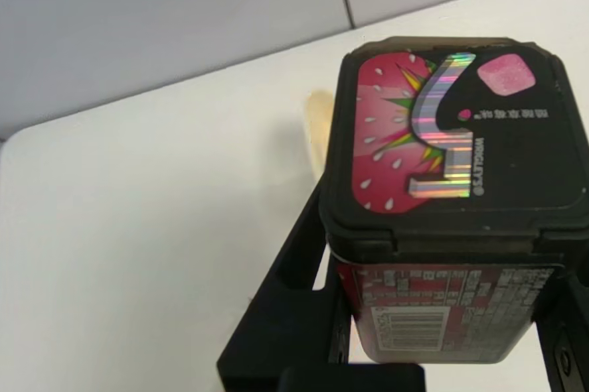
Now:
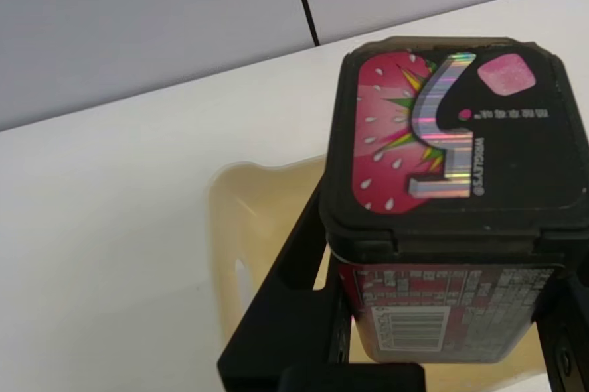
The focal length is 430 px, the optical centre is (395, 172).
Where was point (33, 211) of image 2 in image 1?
[171, 137]
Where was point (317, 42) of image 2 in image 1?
[352, 25]
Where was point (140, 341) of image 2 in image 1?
[244, 214]
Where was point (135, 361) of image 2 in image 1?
[241, 225]
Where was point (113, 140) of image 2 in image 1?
[218, 91]
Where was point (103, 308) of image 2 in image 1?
[219, 194]
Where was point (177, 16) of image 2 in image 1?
[263, 7]
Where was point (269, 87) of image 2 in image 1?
[320, 55]
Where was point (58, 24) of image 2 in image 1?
[193, 14]
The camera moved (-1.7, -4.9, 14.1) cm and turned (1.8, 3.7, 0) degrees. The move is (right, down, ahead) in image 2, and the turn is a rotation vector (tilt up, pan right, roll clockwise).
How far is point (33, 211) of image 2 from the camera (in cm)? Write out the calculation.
Same point in image 1: (171, 137)
Lens distortion: small
Corrected for the turn = (171, 137) rotated by (-1.8, -3.7, 0) degrees = (135, 150)
Disparity in x = 135 - 33 = 102 px
Pixels from centre = 135 - 395 = -260 px
Depth = (focal length * move right - pixels from centre * move ahead) / disparity = (430 * (-1.7) - (-260) * 14.1) / 102 = (-731 - (-3666)) / 102 = 2935 / 102 = 28.8 cm
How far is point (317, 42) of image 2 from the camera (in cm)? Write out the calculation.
Same point in image 1: (352, 25)
Lens distortion: small
Corrected for the turn = (352, 25) rotated by (-1.8, -3.7, 0) degrees = (324, 39)
Disparity in x = 324 - 317 = 7 px, too small to triangulate
Depth by eye: about 33.1 cm
